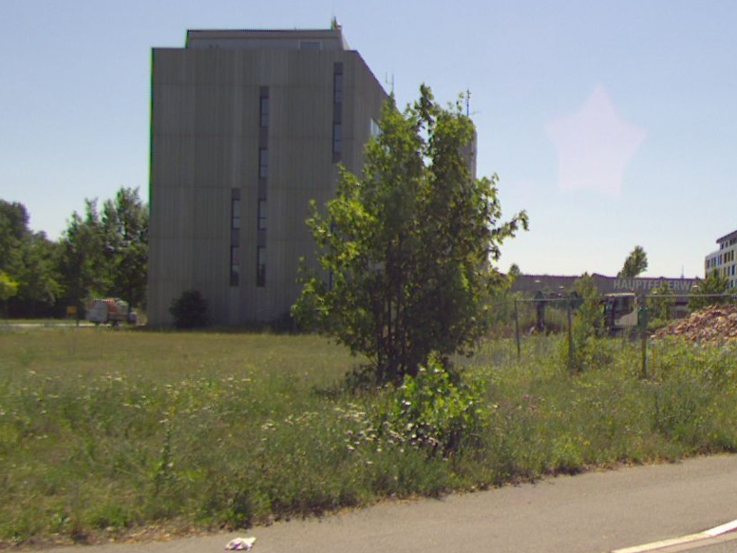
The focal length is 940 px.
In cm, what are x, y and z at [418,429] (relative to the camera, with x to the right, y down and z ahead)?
(50, 145, 928)

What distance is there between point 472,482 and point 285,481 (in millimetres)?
1739

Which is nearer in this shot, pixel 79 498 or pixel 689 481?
pixel 79 498

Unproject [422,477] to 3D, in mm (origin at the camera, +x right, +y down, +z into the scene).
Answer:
(476, 1689, 8217)

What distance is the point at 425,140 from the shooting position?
1644cm

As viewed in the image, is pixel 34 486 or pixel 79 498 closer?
pixel 79 498

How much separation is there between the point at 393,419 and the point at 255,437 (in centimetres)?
139

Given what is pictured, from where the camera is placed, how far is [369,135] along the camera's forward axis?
17983 millimetres

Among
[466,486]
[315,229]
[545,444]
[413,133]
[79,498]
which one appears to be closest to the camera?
[79,498]

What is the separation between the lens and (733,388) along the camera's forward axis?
16.2 meters

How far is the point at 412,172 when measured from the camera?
16.9 m

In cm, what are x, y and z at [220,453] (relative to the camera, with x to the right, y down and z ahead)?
(-129, 153, 868)

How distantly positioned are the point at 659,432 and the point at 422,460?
135 inches

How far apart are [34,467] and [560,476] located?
4.63 meters

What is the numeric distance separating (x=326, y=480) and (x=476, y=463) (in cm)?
158

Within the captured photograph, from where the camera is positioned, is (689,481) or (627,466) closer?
(689,481)

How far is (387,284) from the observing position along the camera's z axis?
55.4 feet

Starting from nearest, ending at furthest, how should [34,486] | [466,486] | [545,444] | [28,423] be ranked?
[34,486]
[466,486]
[545,444]
[28,423]

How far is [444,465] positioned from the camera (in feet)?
26.8

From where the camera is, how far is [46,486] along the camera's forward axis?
306 inches

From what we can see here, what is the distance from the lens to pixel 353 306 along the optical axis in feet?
52.9

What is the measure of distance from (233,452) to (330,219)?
8288 mm

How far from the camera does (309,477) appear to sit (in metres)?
7.57
